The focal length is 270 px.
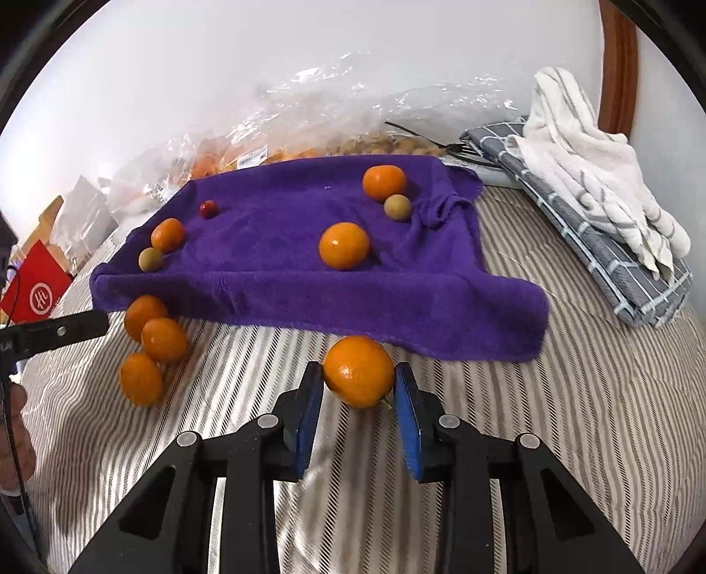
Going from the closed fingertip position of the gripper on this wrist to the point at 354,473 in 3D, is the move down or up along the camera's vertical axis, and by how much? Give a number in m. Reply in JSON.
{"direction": "down", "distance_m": 0.041}

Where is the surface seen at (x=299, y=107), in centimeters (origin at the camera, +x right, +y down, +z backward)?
(-8.6, -29.1, -33.0)

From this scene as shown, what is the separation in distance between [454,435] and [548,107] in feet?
1.112

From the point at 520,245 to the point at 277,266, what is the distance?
20.4 cm

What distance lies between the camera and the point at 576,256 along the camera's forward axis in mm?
188

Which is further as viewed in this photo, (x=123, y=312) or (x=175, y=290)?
(x=123, y=312)

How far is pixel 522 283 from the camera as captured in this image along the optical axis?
129 millimetres

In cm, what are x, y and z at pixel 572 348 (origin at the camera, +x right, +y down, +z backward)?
(13.6, 3.1, -13.0)

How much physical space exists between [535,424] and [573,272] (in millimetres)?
143

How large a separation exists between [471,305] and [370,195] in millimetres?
163

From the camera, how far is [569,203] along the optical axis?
17.5 cm

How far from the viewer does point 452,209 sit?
0.581ft

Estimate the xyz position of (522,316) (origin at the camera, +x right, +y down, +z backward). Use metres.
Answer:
(0.089, 0.009, -0.126)

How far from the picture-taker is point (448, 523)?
0.137 ft

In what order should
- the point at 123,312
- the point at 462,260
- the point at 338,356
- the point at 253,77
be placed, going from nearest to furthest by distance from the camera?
1. the point at 338,356
2. the point at 462,260
3. the point at 123,312
4. the point at 253,77

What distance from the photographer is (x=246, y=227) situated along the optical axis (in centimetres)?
25.0

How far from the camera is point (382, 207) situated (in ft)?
0.804

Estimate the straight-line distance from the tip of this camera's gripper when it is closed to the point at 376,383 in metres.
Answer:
0.026

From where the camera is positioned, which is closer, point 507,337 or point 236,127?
point 507,337

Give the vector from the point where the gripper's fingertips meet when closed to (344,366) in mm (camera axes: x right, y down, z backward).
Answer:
(-6, -10, 23)

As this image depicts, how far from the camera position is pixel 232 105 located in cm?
35.3

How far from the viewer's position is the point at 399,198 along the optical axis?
0.215 meters

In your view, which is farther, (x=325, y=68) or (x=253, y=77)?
(x=253, y=77)

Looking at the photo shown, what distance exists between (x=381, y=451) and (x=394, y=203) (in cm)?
18.4

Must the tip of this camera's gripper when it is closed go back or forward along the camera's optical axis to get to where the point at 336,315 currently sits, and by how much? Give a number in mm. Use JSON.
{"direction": "forward", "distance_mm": 20}

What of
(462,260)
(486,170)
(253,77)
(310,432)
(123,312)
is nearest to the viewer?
(310,432)

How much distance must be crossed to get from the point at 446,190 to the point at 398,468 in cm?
19.4
